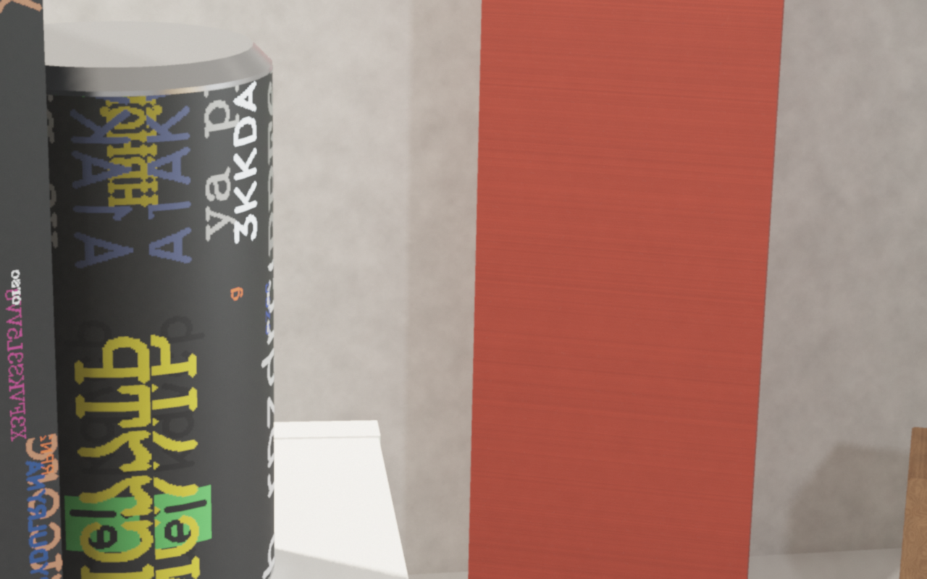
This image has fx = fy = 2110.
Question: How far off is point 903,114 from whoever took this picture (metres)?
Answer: Close to 3.61 m.

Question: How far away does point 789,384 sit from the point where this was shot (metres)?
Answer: Close to 3.71 m.

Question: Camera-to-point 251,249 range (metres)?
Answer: Somewhere near 0.44 m.

